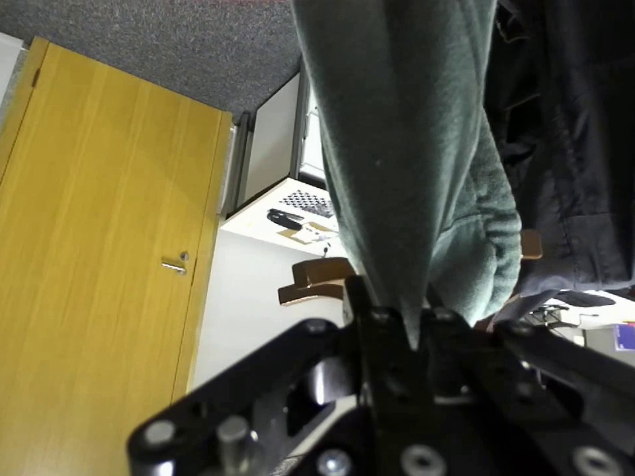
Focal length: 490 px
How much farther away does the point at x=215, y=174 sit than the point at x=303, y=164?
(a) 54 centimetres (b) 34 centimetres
a
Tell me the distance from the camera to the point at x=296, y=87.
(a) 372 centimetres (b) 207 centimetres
b
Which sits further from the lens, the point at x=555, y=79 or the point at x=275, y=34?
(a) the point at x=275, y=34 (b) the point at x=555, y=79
a
